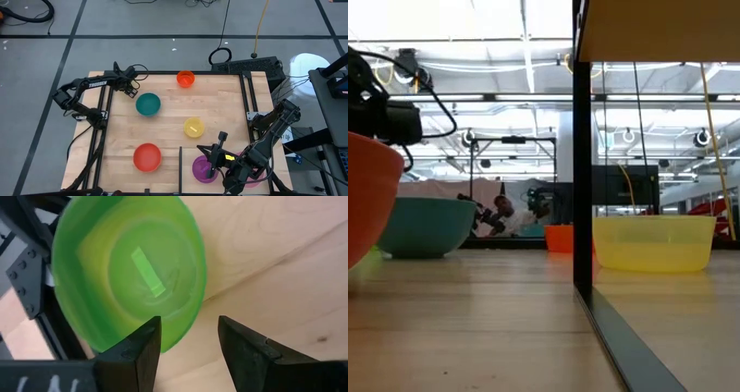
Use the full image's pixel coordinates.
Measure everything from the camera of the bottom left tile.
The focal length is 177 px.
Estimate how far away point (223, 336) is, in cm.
10.0
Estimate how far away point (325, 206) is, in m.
0.10
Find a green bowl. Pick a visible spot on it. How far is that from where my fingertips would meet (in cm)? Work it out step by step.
Where the fingertips would meet: at (191, 326), depth ≈ 11.0 cm
Green bowl: at (130, 272), depth ≈ 15.6 cm
Ahead = object depth - fingertip depth = 15.6 - 11.0 = 4.6 cm
Right of the fingertips ≈ -5.0 cm
Down from the fingertips ≈ -4.0 cm
Distance = √(ahead² + right² + down²) = √(4.6² + (-5.0)² + (-4.0)²) = 7.9 cm
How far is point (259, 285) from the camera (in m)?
0.12
